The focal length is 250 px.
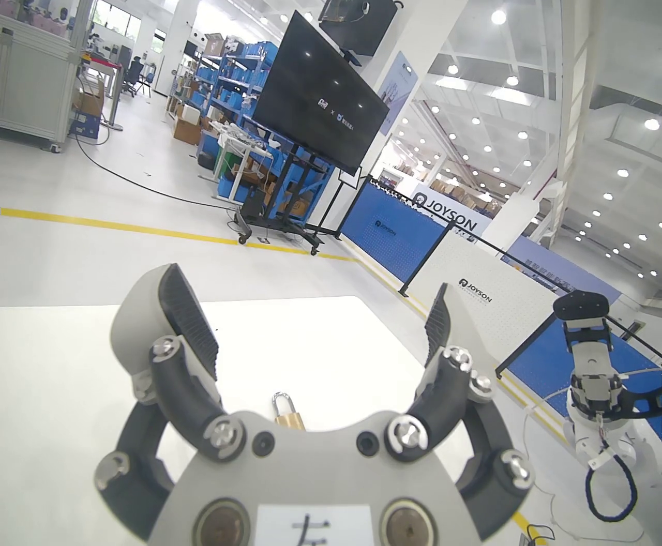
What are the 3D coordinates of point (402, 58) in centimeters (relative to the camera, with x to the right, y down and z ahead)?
(99.1, -264.7, 291.6)

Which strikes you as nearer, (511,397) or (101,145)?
(511,397)

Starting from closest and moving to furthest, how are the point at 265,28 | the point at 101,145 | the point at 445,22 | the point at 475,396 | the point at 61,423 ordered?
1. the point at 475,396
2. the point at 61,423
3. the point at 101,145
4. the point at 445,22
5. the point at 265,28

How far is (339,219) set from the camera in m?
4.058

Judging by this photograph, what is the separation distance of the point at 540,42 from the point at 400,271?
383.9cm

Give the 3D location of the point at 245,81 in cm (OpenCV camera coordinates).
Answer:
(-117.8, -293.6, 367.5)

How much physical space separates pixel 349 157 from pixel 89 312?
2853 millimetres

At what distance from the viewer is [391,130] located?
3643mm

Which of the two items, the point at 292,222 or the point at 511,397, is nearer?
the point at 511,397

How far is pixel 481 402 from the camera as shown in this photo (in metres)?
0.076

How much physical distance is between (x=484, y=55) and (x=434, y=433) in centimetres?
597.0

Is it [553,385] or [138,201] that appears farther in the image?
[553,385]

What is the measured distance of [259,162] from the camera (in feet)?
10.290

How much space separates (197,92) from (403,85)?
416.5 centimetres

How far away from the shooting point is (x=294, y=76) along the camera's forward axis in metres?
1.851

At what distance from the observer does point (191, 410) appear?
0.067 metres

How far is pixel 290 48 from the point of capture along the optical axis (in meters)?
1.705

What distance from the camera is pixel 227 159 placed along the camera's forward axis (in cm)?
330.0

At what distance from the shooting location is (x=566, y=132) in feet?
12.606

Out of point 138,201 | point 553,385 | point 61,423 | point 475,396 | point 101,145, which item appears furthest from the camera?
point 101,145

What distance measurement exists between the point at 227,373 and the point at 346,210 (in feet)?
12.639

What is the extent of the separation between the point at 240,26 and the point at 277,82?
209.49 inches

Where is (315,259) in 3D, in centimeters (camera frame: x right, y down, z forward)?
(-8.4, -15.6, 295.2)
